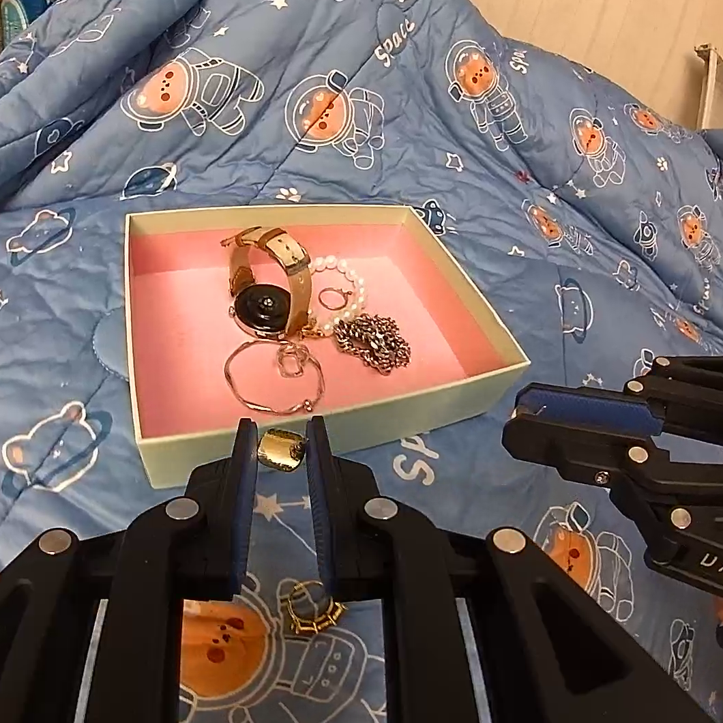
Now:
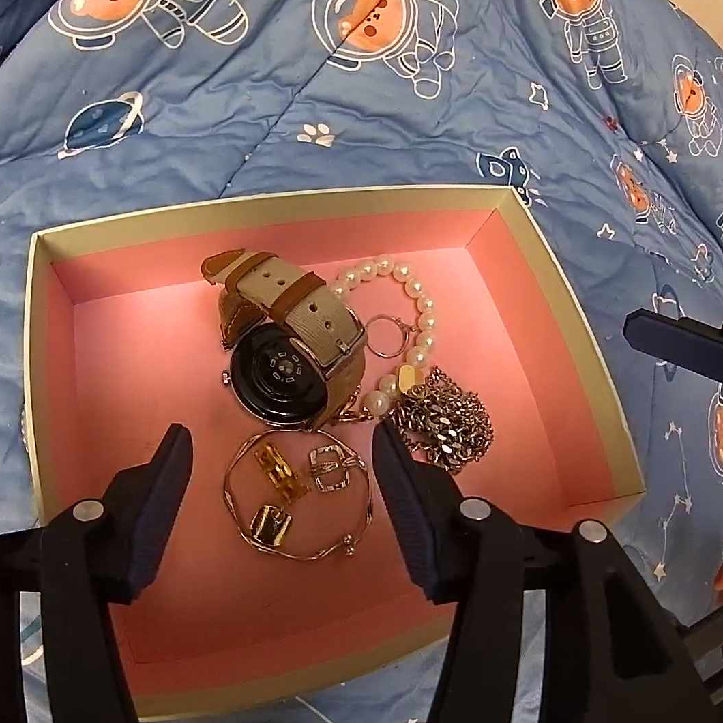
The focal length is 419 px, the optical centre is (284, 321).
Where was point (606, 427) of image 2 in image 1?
[488, 331]
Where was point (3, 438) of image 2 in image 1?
[80, 341]
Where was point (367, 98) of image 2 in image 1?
[322, 170]
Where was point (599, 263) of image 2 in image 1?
[504, 267]
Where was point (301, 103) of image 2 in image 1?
[279, 174]
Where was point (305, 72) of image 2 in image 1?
[281, 154]
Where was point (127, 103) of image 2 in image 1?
[166, 170]
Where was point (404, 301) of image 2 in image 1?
[345, 281]
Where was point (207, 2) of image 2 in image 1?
[220, 106]
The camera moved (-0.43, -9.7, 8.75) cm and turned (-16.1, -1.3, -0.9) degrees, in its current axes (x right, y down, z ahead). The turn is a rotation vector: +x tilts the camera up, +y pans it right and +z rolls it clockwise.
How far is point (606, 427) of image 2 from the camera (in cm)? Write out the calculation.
In image 1: (488, 331)
Lens distortion: too large to triangulate
Estimated depth: about 12.7 cm
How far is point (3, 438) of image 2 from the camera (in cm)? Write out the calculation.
In image 1: (80, 341)
Lens distortion: too large to triangulate
Estimated depth: about 12.8 cm
